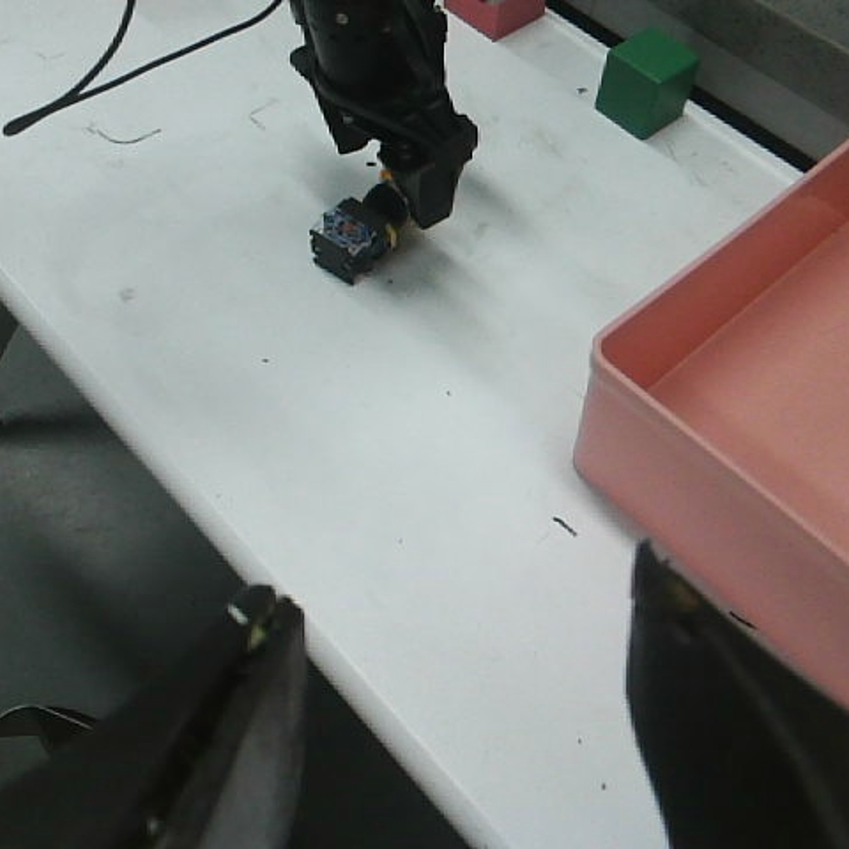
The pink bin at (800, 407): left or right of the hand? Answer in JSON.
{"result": "right"}
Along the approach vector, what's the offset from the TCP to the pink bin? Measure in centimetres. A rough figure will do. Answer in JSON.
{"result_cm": 38}
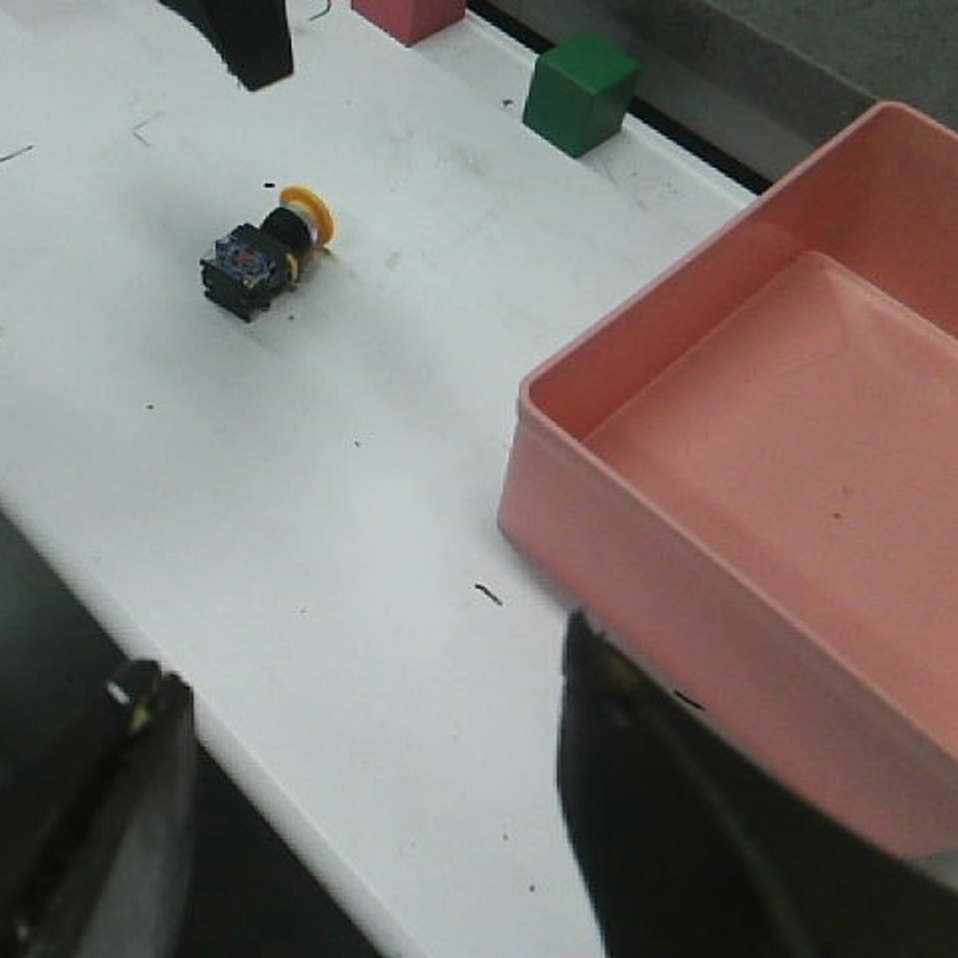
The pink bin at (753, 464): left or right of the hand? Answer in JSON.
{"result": "right"}
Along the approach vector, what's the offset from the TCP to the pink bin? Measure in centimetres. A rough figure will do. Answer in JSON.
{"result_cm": 37}
